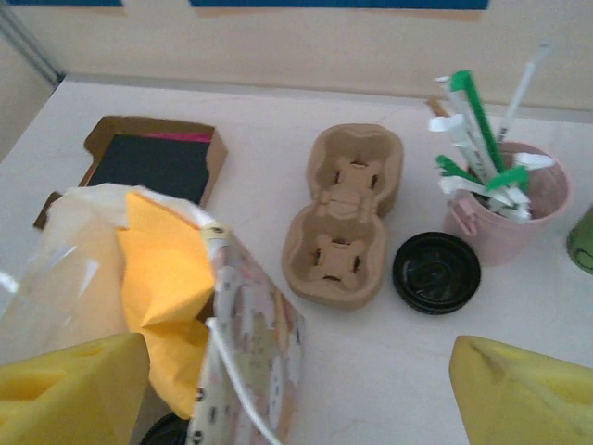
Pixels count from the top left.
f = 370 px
As a shutter curtain closes across the frame starting from the left, which is hidden last, the coffee cup or the black lid?
a. the black lid
b. the coffee cup
Answer:
b. the coffee cup
Which half, bottom or top, does the coffee cup occupy after the frame is given a three-quarter turn clockwise?
a. bottom
b. top
Answer:
b. top
